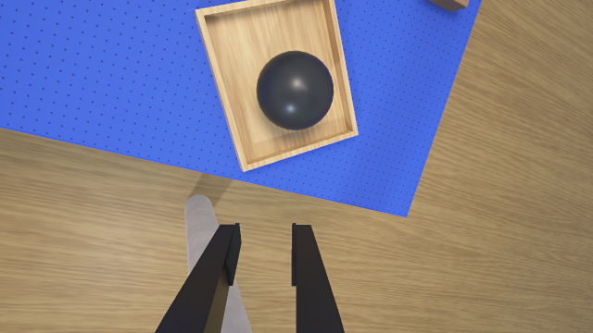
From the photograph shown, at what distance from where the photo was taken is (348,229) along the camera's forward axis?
1328mm

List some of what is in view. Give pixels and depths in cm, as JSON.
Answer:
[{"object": "ball", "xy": [295, 90], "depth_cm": 24.8}, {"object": "tray", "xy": [244, 56], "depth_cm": 29.3}]

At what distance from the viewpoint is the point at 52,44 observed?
24.7 cm

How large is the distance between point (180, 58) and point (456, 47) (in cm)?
30.0

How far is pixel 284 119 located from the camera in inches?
10.35

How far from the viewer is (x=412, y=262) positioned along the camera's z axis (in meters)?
1.483

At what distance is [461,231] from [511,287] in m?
0.556

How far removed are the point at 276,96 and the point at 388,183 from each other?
191 millimetres

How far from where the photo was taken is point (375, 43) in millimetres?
337

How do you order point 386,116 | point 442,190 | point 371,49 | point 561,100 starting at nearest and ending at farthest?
point 371,49, point 386,116, point 442,190, point 561,100

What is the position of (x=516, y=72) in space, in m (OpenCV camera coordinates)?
(0.987, -0.422, 1.461)

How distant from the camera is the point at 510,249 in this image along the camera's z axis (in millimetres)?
1694

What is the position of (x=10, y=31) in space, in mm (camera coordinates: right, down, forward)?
(-208, -98, 237)

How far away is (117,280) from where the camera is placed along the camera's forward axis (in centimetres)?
106.2

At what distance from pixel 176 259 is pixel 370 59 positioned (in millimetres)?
1011

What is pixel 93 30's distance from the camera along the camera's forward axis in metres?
0.254

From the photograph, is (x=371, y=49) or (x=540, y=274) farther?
(x=540, y=274)

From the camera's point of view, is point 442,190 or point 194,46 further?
point 442,190
